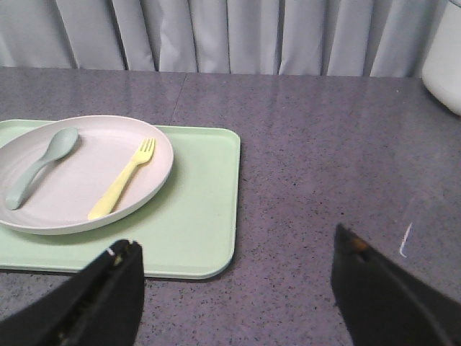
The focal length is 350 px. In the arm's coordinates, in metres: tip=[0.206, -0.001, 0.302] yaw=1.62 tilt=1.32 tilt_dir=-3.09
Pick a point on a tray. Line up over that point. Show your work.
Tray: at (183, 228)
Where the gripper would land: below the picture
Gap right in the picture ~ -0.058 m
Gap up in the picture ~ 0.198 m
Picture right, in the arm's axes = (cos(yaw), sin(yaw)) = (cos(1.62), sin(1.62)) = (-0.049, 0.999)
Picture up, in the arm's axes = (-sin(yaw), cos(yaw)) = (-0.999, -0.049)
Move = gap right * picture right + gap up * picture up = -0.058 * (-0.049, 0.999) + 0.198 * (-0.999, -0.049) = (-0.195, -0.068) m
Goal = tip + move = (0.206, -0.001) + (-0.195, -0.068) = (0.011, -0.069) m
Distance to move = sqrt((-0.195)**2 + (-0.068)**2) = 0.207 m
Lined up already (within 0.02 m)? 0.207 >= 0.02, so no
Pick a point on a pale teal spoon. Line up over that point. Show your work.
Pale teal spoon: at (63, 140)
Where the gripper would land: below the picture
Gap right in the picture ~ -0.237 m
Gap up in the picture ~ 0.344 m
Picture right, in the arm's axes = (cos(yaw), sin(yaw)) = (cos(1.62), sin(1.62)) = (-0.049, 0.999)
Picture up, in the arm's axes = (-sin(yaw), cos(yaw)) = (-0.999, -0.049)
Move = gap right * picture right + gap up * picture up = -0.237 * (-0.049, 0.999) + 0.344 * (-0.999, -0.049) = (-0.332, -0.254) m
Goal = tip + move = (0.206, -0.001) + (-0.332, -0.254) = (-0.126, -0.255) m
Distance to move = sqrt((-0.332)**2 + (-0.254)**2) = 0.418 m
Lined up already (within 0.02 m)? 0.418 >= 0.02, so no
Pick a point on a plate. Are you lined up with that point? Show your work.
Plate: at (70, 184)
Where the gripper would land: below the picture
Gap right in the picture ~ -0.204 m
Gap up in the picture ~ 0.269 m
Picture right, in the arm's axes = (cos(yaw), sin(yaw)) = (cos(1.62), sin(1.62)) = (-0.049, 0.999)
Picture up, in the arm's axes = (-sin(yaw), cos(yaw)) = (-0.999, -0.049)
Move = gap right * picture right + gap up * picture up = -0.204 * (-0.049, 0.999) + 0.269 * (-0.999, -0.049) = (-0.259, -0.217) m
Goal = tip + move = (0.206, -0.001) + (-0.259, -0.217) = (-0.053, -0.218) m
Distance to move = sqrt((-0.259)**2 + (-0.217)**2) = 0.338 m
Lined up (within 0.02 m)? 0.338 >= 0.02, so no
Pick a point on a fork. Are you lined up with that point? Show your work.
Fork: at (141, 156)
Where the gripper would land: below the picture
Gap right in the picture ~ -0.126 m
Gap up in the picture ~ 0.321 m
Picture right, in the arm's axes = (cos(yaw), sin(yaw)) = (cos(1.62), sin(1.62)) = (-0.049, 0.999)
Picture up, in the arm's axes = (-sin(yaw), cos(yaw)) = (-0.999, -0.049)
Move = gap right * picture right + gap up * picture up = -0.126 * (-0.049, 0.999) + 0.321 * (-0.999, -0.049) = (-0.315, -0.142) m
Goal = tip + move = (0.206, -0.001) + (-0.315, -0.142) = (-0.109, -0.143) m
Distance to move = sqrt((-0.315)**2 + (-0.142)**2) = 0.346 m
Lined up (within 0.02 m)? 0.346 >= 0.02, so no
